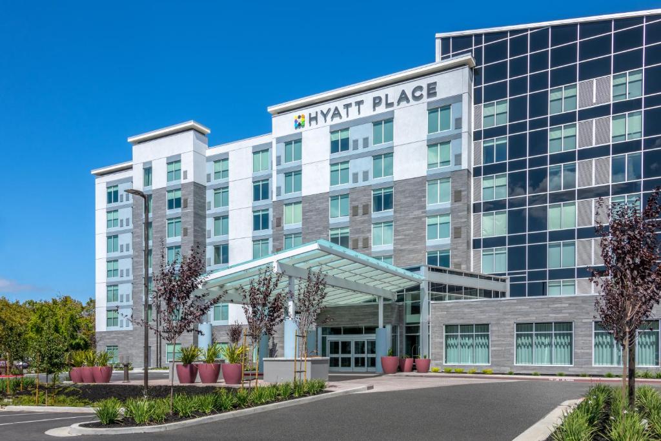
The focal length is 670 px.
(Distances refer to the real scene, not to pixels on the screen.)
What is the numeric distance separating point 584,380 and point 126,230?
46.4 metres

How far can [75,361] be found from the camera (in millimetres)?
31203

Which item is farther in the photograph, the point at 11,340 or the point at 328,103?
the point at 328,103

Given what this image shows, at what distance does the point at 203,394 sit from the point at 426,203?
28037 mm

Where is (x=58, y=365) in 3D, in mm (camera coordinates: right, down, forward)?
(-10063, 5348, 24688)

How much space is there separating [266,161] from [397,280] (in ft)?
75.5

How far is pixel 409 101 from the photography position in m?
49.3

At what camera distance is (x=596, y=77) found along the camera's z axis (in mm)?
44062

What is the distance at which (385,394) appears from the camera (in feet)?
74.8

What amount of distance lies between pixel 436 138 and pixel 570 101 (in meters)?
9.29

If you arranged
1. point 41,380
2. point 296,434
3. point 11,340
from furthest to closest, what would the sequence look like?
point 41,380
point 11,340
point 296,434

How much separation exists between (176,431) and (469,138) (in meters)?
36.2

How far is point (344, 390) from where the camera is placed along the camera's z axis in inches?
912

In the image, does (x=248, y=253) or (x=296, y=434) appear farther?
(x=248, y=253)

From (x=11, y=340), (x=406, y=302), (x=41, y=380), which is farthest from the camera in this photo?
(x=406, y=302)

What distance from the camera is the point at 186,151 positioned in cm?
6088

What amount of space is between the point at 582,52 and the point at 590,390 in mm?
31896

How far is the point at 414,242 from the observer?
48000 mm

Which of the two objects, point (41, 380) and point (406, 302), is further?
point (406, 302)

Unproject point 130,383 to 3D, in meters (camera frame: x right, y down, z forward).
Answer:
(-8.84, 7.20, 29.44)

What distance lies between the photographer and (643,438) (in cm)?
1148

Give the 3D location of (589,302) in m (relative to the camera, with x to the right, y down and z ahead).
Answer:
(13.60, 4.30, 35.03)

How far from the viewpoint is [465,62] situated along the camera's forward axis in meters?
47.4
